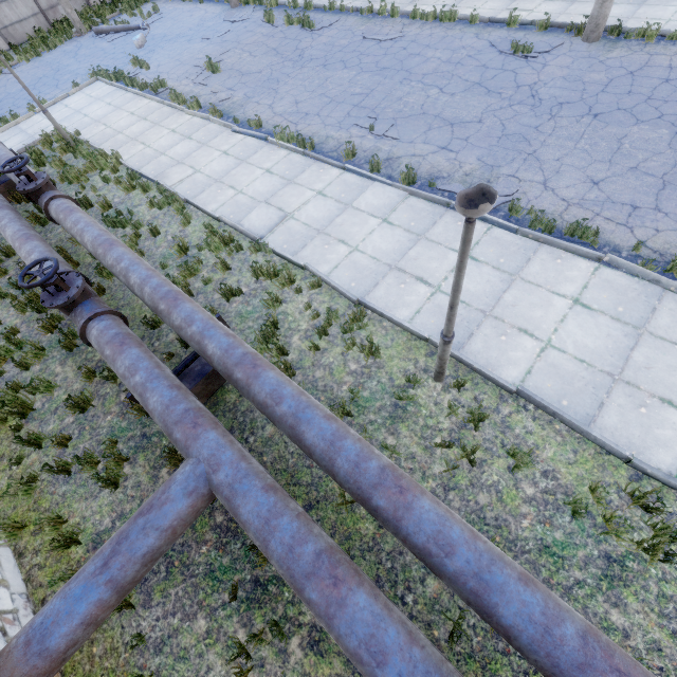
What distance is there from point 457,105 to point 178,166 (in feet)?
27.1

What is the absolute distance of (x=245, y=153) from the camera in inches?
391

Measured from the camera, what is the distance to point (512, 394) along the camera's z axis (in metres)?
5.02

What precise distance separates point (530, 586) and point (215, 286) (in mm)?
6959

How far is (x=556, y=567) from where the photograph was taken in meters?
3.94

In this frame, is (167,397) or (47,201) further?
(47,201)

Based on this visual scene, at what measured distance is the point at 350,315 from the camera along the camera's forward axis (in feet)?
19.6

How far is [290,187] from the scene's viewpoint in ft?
28.5

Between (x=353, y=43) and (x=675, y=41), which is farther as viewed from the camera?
(x=353, y=43)

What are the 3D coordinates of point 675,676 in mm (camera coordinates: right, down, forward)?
(3348, 3358, 3363)

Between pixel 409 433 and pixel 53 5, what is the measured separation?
111 ft

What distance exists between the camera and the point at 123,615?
442cm

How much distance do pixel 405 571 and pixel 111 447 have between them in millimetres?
4926

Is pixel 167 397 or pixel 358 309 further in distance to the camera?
pixel 358 309

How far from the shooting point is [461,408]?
5070 mm

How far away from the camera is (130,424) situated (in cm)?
587

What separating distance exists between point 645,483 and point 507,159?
276 inches

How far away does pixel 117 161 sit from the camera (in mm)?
10719

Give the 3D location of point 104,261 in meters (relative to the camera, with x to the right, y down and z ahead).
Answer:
(-4.47, -1.46, 6.46)

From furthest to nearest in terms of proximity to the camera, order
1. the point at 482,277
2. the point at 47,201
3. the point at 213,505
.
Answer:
the point at 47,201 > the point at 482,277 > the point at 213,505

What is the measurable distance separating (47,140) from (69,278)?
1082cm

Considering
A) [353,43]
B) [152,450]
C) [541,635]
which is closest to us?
[541,635]

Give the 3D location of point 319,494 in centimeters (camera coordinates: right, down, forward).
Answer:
(-26, 220, 478)
